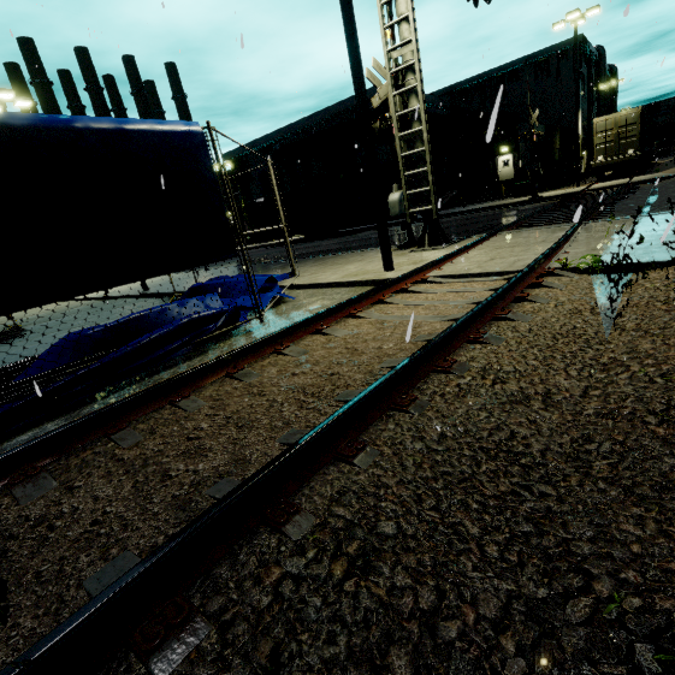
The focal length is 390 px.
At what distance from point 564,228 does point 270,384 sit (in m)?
9.22

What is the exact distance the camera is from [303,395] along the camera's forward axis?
3.33 metres

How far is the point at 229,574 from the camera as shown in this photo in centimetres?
168

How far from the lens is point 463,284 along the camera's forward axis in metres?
6.44

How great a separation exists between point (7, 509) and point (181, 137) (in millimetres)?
4817

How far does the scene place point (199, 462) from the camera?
263 centimetres

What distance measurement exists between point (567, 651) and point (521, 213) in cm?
2066

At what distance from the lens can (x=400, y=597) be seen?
4.91 ft

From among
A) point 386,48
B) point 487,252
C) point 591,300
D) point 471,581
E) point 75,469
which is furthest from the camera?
point 386,48

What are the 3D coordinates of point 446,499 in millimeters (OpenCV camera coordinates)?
(546, 811, 1912)

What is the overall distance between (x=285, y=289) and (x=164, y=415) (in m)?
5.76

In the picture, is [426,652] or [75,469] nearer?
[426,652]

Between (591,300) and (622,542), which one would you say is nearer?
(622,542)

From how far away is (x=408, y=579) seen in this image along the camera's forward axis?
1557mm

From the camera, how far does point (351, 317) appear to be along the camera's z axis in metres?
5.55

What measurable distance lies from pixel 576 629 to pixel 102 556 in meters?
2.11

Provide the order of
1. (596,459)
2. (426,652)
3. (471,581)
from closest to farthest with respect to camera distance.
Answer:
(426,652), (471,581), (596,459)

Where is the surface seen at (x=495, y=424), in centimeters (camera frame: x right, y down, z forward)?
(101, 55, 244)

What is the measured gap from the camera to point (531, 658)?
126 centimetres

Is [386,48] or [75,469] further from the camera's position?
[386,48]

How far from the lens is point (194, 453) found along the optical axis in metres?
2.76

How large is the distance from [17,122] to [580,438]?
5850mm

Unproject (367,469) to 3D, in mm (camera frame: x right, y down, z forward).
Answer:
(169, 740, 2151)
